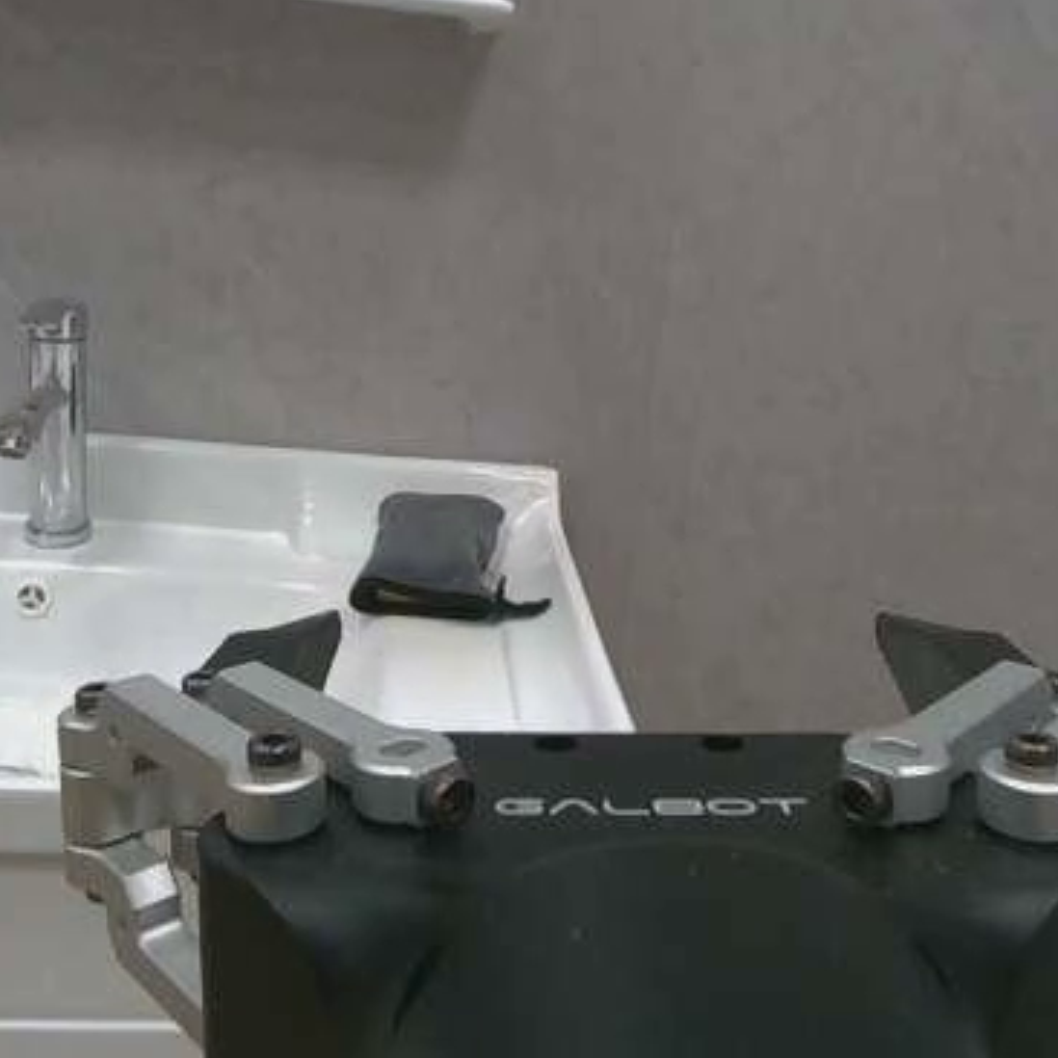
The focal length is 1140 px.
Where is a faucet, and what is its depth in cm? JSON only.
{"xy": [59, 495], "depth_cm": 89.9}
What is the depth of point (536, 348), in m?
1.011
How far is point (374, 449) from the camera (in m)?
1.007
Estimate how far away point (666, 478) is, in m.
1.053
